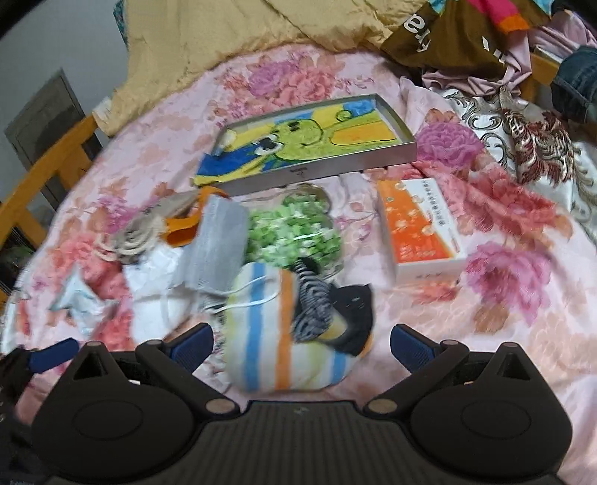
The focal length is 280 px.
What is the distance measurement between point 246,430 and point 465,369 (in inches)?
2.77

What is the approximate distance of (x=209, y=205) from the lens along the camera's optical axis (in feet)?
0.769

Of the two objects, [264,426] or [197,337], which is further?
[197,337]

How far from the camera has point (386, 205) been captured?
299 mm

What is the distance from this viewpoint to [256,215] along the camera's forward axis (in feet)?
1.087

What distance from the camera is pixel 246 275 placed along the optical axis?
0.229 m

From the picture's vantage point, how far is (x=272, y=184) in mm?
412

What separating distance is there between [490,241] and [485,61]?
376mm

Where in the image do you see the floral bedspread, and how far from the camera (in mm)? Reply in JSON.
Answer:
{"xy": [522, 335], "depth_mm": 178}

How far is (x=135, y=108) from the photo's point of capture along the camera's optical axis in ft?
2.071

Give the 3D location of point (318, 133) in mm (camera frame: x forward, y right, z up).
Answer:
(506, 31, 248)

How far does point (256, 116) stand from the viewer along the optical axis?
55.9 centimetres

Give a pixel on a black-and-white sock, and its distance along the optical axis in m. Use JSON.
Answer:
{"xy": [313, 305], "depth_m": 0.209}

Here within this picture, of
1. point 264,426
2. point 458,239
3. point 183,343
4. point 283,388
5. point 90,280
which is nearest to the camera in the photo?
point 264,426

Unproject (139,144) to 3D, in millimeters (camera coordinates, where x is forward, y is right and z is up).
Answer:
(506, -367, 259)

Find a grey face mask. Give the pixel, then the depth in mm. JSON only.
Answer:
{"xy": [216, 250], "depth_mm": 233}

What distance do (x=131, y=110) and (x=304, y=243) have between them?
2.465 feet

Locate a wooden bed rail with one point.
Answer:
(44, 175)

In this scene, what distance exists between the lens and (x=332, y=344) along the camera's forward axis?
0.207 m

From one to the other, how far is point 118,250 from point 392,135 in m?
0.469

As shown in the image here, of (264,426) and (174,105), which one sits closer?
(264,426)
